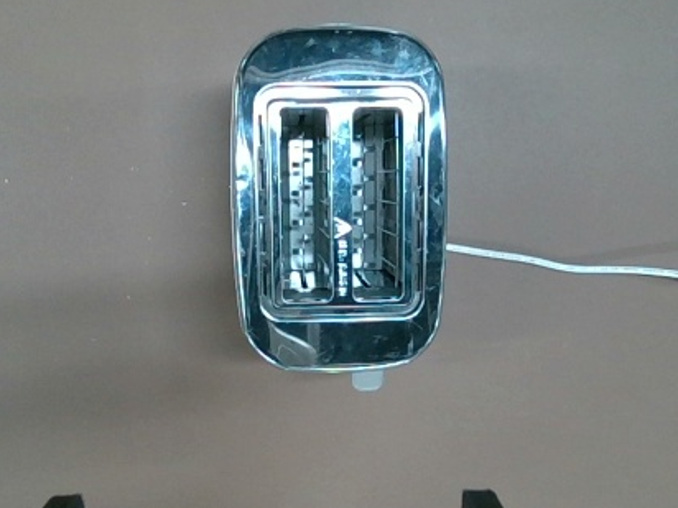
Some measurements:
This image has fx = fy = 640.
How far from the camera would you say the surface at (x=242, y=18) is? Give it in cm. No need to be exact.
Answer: Looks like 61 cm.
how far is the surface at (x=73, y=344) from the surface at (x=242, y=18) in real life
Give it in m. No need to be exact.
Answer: I'd say 0.36 m.
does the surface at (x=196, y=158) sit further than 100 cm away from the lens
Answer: no
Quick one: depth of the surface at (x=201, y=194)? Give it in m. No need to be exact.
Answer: 0.62 m, roughly.
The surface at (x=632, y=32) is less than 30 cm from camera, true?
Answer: no
